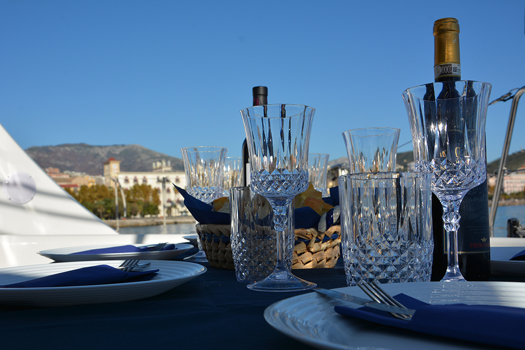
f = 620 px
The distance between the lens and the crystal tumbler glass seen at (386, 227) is 618 mm.
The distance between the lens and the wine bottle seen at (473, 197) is 697 mm.
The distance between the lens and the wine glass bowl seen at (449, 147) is 682 mm.
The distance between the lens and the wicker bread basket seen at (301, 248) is 821 mm.
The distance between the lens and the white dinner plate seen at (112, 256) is 885 mm.
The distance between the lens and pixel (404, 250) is 624 mm.
